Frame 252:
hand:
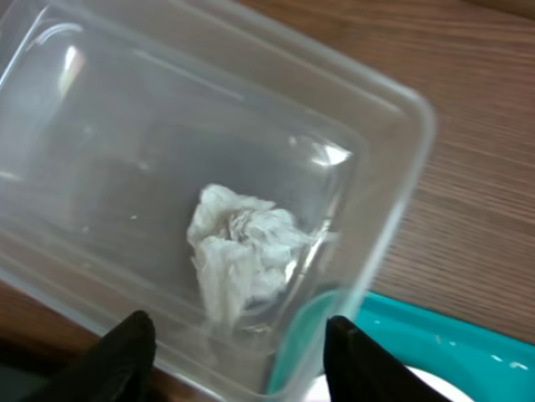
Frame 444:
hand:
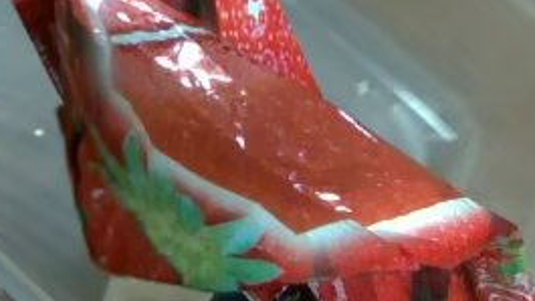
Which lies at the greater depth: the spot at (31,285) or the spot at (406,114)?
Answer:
spot at (406,114)
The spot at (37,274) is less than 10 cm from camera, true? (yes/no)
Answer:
no
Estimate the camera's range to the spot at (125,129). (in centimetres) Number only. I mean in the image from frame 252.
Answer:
29.2
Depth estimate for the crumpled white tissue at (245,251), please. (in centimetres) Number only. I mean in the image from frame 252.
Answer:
27.7
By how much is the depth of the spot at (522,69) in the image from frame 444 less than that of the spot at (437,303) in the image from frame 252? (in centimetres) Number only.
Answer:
4.2
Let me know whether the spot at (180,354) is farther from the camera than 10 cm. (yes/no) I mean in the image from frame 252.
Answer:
yes
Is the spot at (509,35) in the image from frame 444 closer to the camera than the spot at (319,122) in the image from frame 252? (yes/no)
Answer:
yes
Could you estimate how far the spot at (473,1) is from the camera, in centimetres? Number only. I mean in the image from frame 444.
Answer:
24.0
